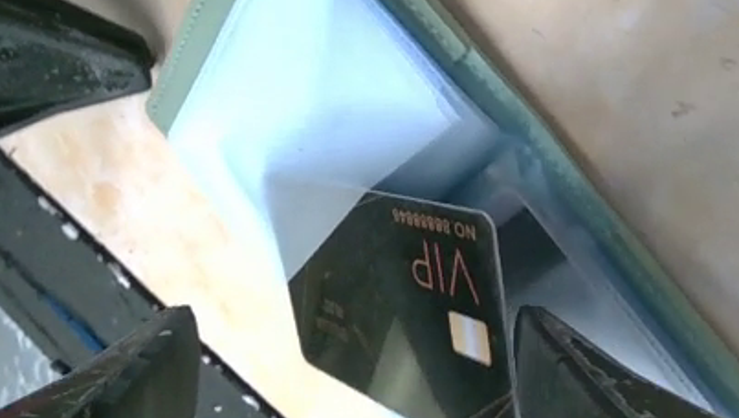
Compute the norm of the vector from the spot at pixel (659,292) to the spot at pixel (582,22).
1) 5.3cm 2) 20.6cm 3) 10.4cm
1
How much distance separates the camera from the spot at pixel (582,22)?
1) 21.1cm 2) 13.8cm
2
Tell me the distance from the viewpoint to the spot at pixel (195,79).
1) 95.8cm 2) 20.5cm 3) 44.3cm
2
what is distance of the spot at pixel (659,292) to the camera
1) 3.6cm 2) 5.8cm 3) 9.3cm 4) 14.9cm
4
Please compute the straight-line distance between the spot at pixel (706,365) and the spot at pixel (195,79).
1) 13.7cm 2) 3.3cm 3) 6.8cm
1
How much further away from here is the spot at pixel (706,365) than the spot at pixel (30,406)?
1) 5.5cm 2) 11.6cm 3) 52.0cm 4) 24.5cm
1
